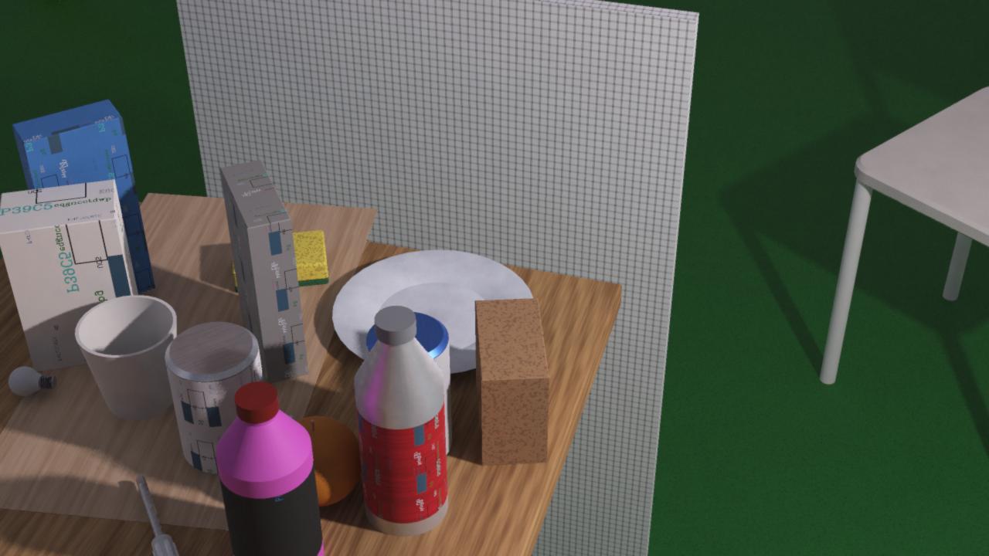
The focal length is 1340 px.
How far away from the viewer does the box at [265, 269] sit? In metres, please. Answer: 1.13
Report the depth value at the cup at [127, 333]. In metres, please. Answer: 1.19
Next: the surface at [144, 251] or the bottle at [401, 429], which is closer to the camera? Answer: bottle at [401, 429]
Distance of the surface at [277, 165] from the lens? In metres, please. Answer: 1.75
